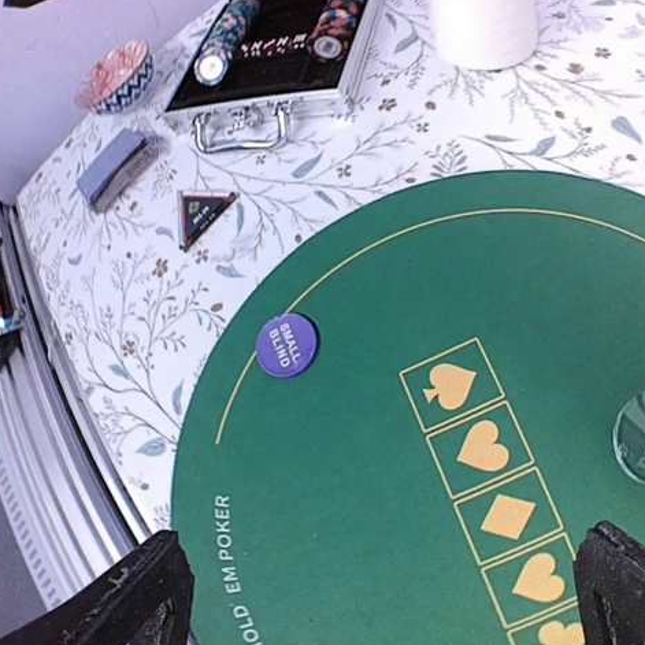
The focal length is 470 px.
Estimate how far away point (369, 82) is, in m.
0.400
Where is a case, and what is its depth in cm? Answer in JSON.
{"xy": [270, 89], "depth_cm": 37.8}
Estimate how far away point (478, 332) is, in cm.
29.8
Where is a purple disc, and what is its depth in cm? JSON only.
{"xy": [288, 337], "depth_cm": 32.6}
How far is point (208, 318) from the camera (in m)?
0.355
